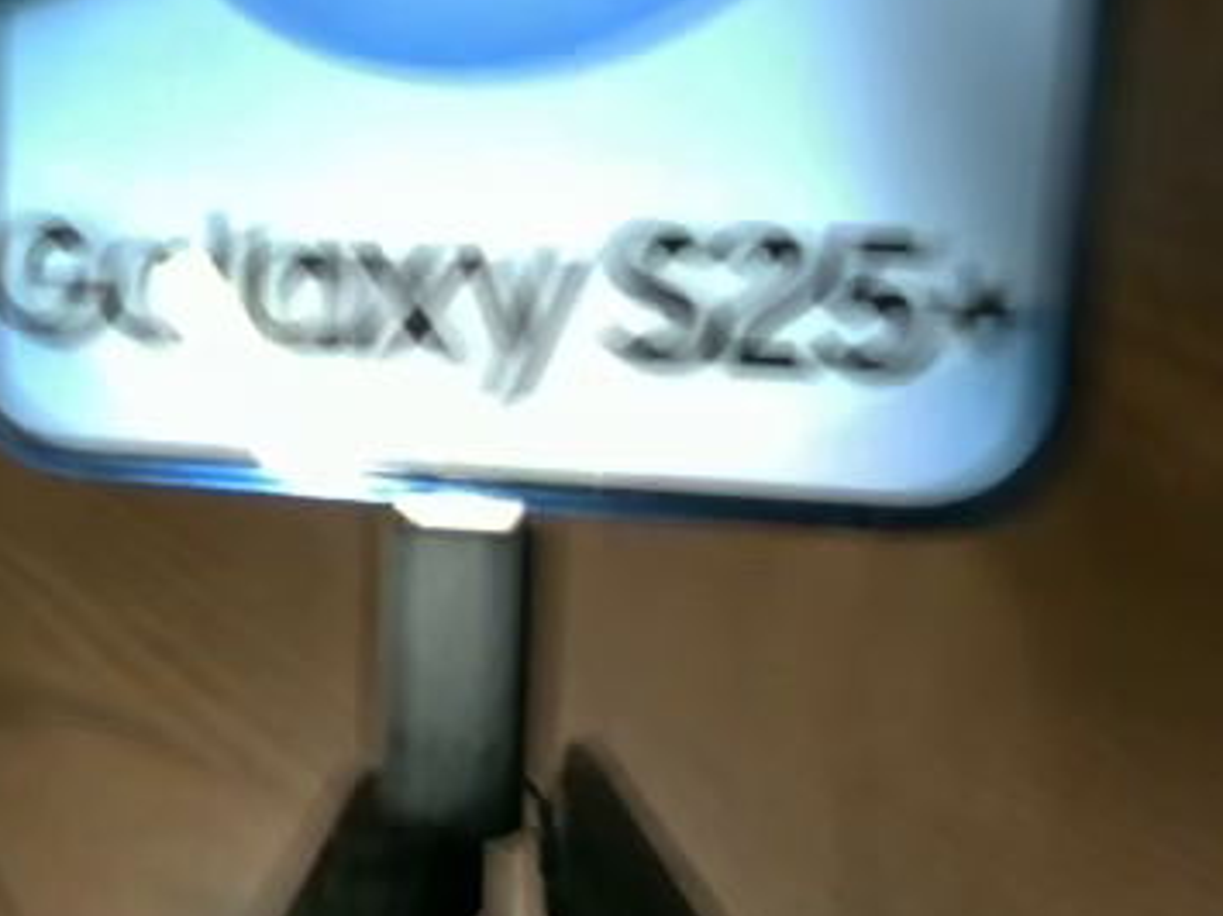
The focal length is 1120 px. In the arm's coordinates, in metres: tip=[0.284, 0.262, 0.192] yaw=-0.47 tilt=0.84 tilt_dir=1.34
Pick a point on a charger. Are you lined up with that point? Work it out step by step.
Charger: at (456, 645)
Going straight down, the gripper lands at: (662, 881)
Offset right in the image ~ 0.005 m, after correcting for the viewing angle (in raw pixels, the point is left of the landing spot)
Offset up in the image ~ 0.014 m
Image right, in the arm's axes = (cos(yaw), sin(yaw)) = (cos(-0.47), sin(-0.47)) = (0.892, -0.453)
Image up, in the arm's axes = (-sin(yaw), cos(yaw)) = (0.453, 0.892)
Move = offset right * image right + offset up * image up = 0.005 * (0.892, -0.453) + 0.014 * (0.453, 0.892) = (0.011, 0.010) m
Goal = tip + move = (0.284, 0.262) + (0.011, 0.010) = (0.295, 0.272) m
Distance to move = sqrt(0.011**2 + 0.010**2) = 0.015 m
Lined up (within 0.02 m)? 0.015 < 0.02, so yes
